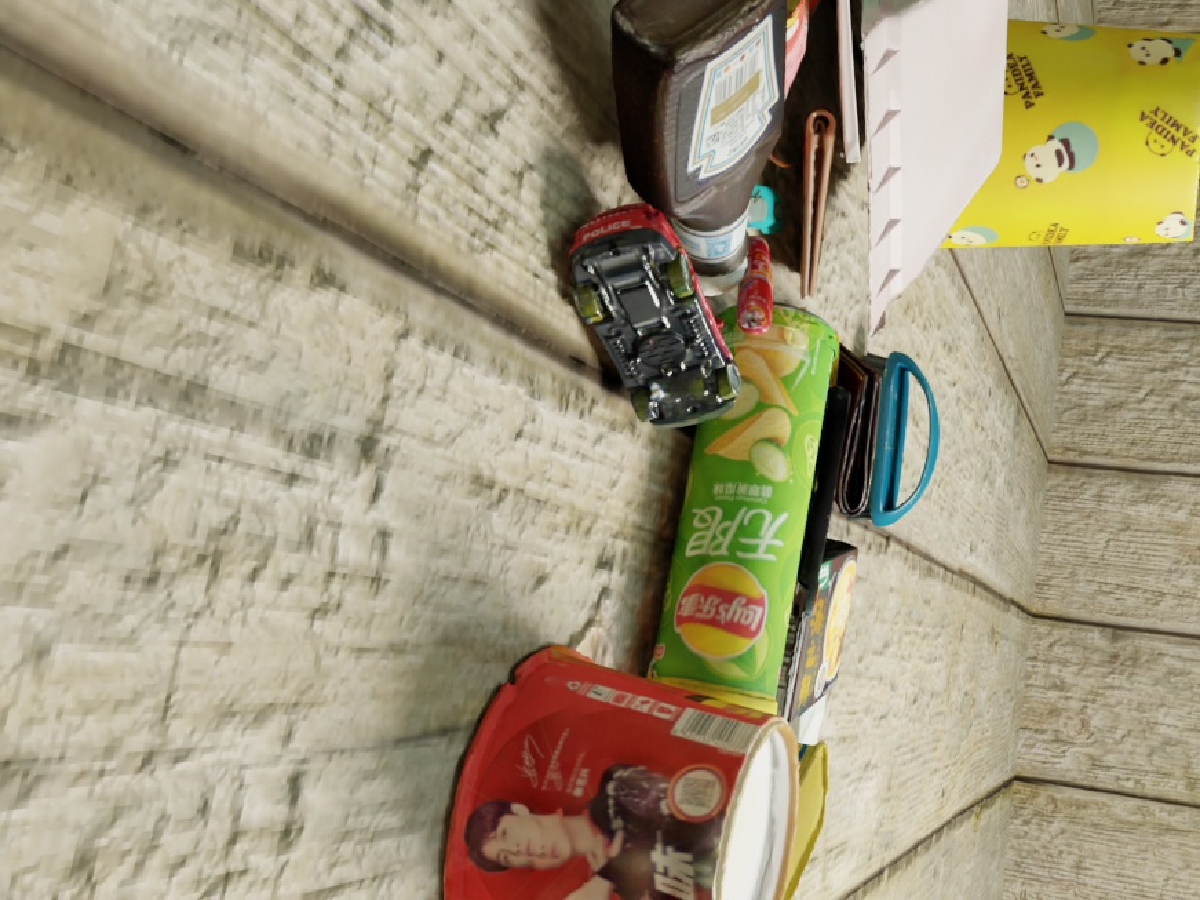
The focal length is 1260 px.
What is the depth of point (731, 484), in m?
0.642
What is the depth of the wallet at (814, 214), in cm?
80.5
